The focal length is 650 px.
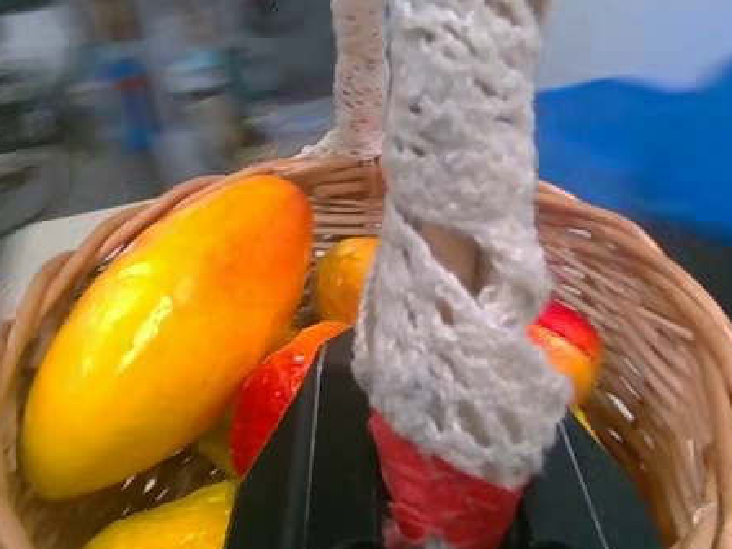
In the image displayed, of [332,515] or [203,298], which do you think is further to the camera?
[203,298]

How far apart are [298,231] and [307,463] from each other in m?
0.141

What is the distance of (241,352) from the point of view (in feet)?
0.555

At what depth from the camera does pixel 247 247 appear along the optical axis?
17.9cm

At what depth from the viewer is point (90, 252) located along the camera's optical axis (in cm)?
18.1

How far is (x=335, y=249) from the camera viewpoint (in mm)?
214

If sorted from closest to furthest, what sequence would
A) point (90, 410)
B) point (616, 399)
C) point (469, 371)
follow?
1. point (469, 371)
2. point (90, 410)
3. point (616, 399)

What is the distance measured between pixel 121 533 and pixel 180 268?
0.227 ft

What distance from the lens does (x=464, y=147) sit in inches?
2.24

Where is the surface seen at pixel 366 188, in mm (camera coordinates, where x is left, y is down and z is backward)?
(0, -31, -235)

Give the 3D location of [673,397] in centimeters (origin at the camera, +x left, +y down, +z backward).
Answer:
(-8.9, 3.6, -18.2)

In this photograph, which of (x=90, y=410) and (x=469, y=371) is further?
(x=90, y=410)

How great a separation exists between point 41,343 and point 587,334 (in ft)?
0.498

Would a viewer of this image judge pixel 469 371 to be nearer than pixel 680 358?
Yes

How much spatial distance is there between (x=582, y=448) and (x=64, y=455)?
121 mm

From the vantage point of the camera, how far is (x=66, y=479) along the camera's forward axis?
0.483ft

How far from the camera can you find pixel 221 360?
16.5 centimetres

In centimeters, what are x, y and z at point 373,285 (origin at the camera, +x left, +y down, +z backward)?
(-0.1, 0.1, -6.1)

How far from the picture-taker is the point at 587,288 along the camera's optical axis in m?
0.229

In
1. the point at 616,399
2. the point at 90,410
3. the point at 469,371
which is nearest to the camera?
the point at 469,371

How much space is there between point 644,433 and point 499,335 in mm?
165

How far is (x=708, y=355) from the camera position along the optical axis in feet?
0.543
